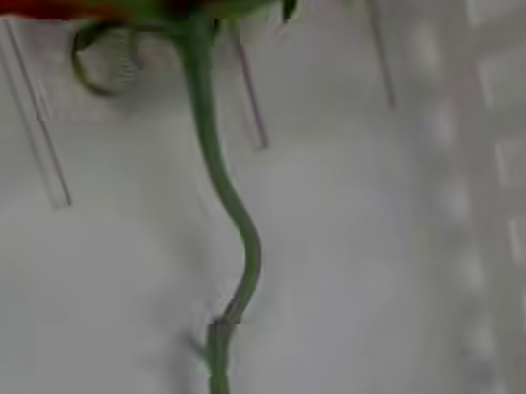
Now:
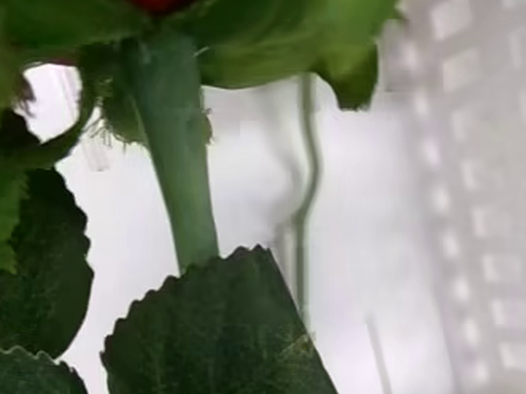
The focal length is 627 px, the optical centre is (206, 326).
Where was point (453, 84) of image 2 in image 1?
[497, 95]
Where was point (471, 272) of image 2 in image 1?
[515, 379]
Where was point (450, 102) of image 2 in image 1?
[491, 122]
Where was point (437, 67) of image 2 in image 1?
[472, 66]
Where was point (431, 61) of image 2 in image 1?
[463, 55]
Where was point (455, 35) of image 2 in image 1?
[503, 14]
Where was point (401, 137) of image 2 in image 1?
[411, 176]
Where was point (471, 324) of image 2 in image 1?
out of view
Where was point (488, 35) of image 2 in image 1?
out of view
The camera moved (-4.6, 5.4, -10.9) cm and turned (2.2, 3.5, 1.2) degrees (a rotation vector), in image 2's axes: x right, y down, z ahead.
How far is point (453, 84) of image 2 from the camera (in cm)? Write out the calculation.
Same point in image 1: (497, 95)
Lens distortion: small
Corrected for the turn = (497, 95) rotated by (-2.2, -3.5, -1.2) degrees = (444, 122)
Shift in y = 122 - 84 = 38 px
Pixels from centre = 122 - 326 = -204 px
Depth = (focal length * move down - pixels from centre * move ahead) / shift = (627 * 5.4 - (-204) * (-10.9)) / 38 = (3385.8 - 2223.6) / 38 = 1162.2 / 38 = 30.6 cm
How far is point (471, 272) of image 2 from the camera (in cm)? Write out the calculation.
Same point in image 1: (515, 379)
Lens distortion: small
Corrected for the turn = (515, 379) rotated by (-2.2, -3.5, -1.2) degrees = (471, 396)
Shift in y = 396 - 272 = 124 px
Pixels from centre = 396 - 326 = 70 px
Depth = (focal length * move down - pixels from centre * move ahead) / shift = (627 * 5.4 - 70 * (-10.9)) / 124 = (3385.8 - (-763)) / 124 = 4148.8 / 124 = 33.5 cm
